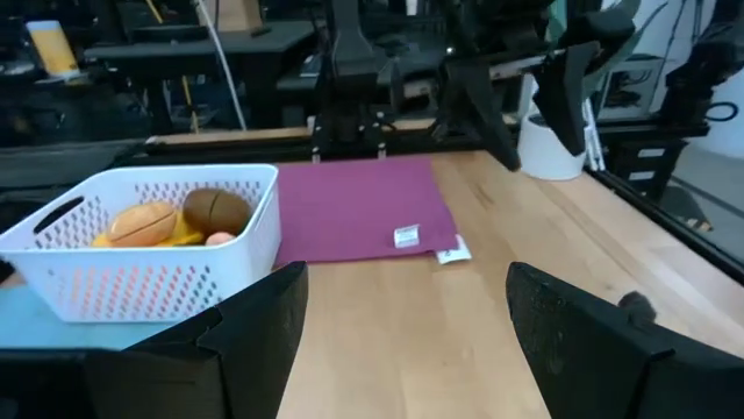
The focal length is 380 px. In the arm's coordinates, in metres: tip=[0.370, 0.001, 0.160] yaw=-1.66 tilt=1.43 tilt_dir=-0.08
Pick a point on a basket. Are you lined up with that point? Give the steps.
Basket: pixel (143, 284)
Going straight down, the gripper lands: below the image
Gap right in the image ~ -0.193 m
Gap up in the image ~ 0.140 m
Image right, in the arm's axes = (cos(yaw), sin(yaw)) = (cos(-1.66), sin(-1.66)) = (-0.089, -0.996)
Image up, in the arm's axes = (-sin(yaw), cos(yaw)) = (0.996, -0.089)
Move = gap right * image right + gap up * image up = -0.193 * (-0.089, -0.996) + 0.140 * (0.996, -0.089) = (0.157, 0.180) m
Goal = tip + move = (0.370, 0.001) + (0.157, 0.180) = (0.527, 0.181) m
Distance to move = sqrt(0.157**2 + 0.180**2) = 0.239 m
Lined up (within 0.02 m)? 0.239 >= 0.02, so no
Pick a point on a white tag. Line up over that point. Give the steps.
White tag: pixel (456, 255)
Going straight down, the gripper lands: below the image
Gap right in the image ~ 0.066 m
Gap up in the image ~ 0.230 m
Image right, in the arm's axes = (cos(yaw), sin(yaw)) = (cos(-1.66), sin(-1.66)) = (-0.089, -0.996)
Image up, in the arm's axes = (-sin(yaw), cos(yaw)) = (0.996, -0.089)
Move = gap right * image right + gap up * image up = 0.066 * (-0.089, -0.996) + 0.230 * (0.996, -0.089) = (0.223, -0.086) m
Goal = tip + move = (0.370, 0.001) + (0.223, -0.086) = (0.593, -0.085) m
Distance to move = sqrt(0.223**2 + (-0.086)**2) = 0.239 m
Already lined up (within 0.02 m)? 0.239 >= 0.02, so no
